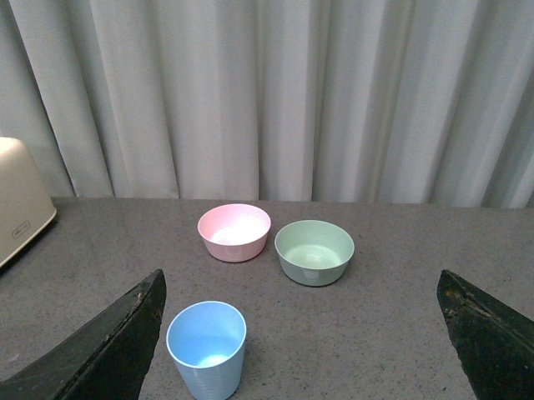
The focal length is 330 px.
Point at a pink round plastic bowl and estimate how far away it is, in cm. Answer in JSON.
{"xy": [232, 229], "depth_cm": 60.1}
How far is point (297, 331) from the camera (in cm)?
42.0
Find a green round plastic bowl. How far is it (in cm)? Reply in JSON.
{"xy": [314, 249], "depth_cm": 55.0}
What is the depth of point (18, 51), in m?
0.571
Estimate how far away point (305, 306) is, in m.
0.455
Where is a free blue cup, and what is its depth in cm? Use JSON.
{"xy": [206, 333], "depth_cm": 37.1}
